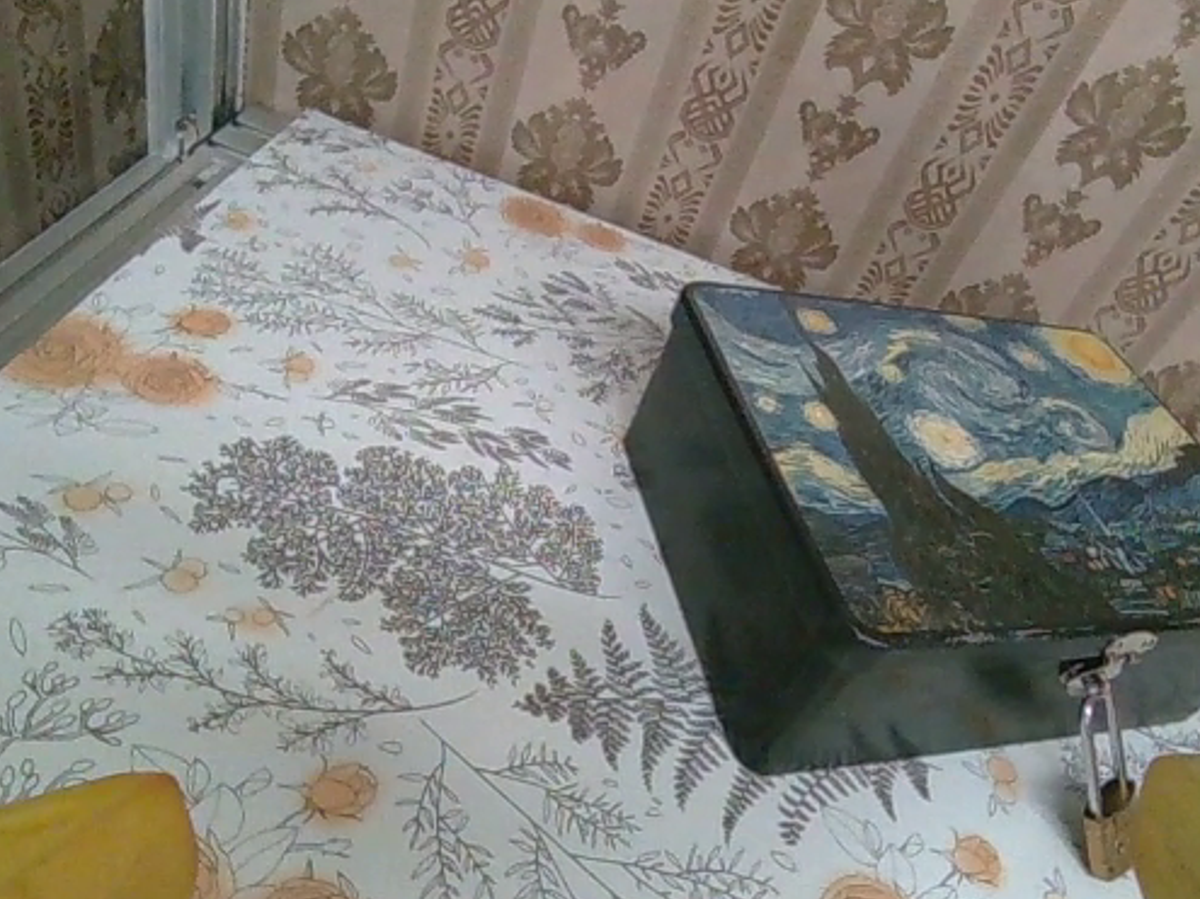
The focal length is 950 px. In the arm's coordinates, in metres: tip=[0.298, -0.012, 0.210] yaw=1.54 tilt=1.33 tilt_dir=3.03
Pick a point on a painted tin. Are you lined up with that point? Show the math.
Painted tin: at (975, 493)
Where the gripper would land if lowered straight down: below the image
Error right in the image ≈ 0.161 m
Error up in the image ≈ 0.208 m
Image right, in the arm's axes = (cos(yaw), sin(yaw)) = (cos(1.54), sin(1.54)) = (0.031, 1.000)
Image up, in the arm's axes = (-sin(yaw), cos(yaw)) = (-1.000, 0.031)
Move = error right * image right + error up * image up = 0.161 * (0.031, 1.000) + 0.208 * (-1.000, 0.031) = (-0.203, 0.167) m
Target = tip + move = (0.298, -0.012) + (-0.203, 0.167) = (0.095, 0.155) m
Distance to move = sqrt((-0.203)^2 + 0.167^2) = 0.263 m
Lined up (within 0.02 m)? 0.263 >= 0.02, so no
